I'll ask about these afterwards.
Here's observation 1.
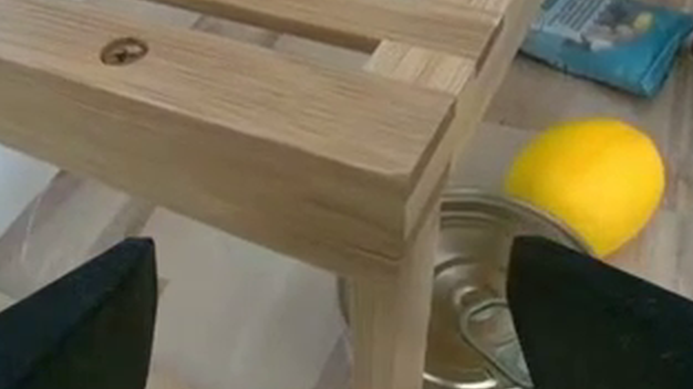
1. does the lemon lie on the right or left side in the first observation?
right
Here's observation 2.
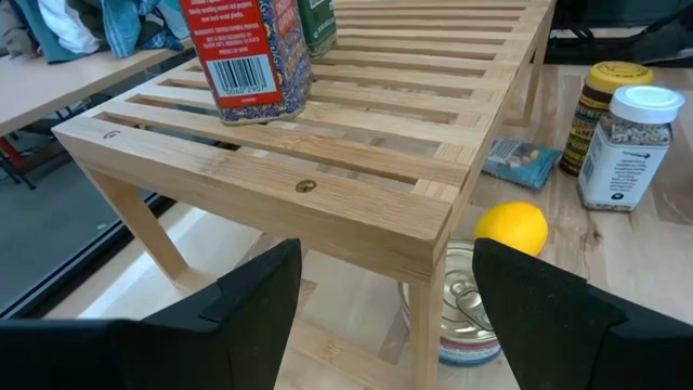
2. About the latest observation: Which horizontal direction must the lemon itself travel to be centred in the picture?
left
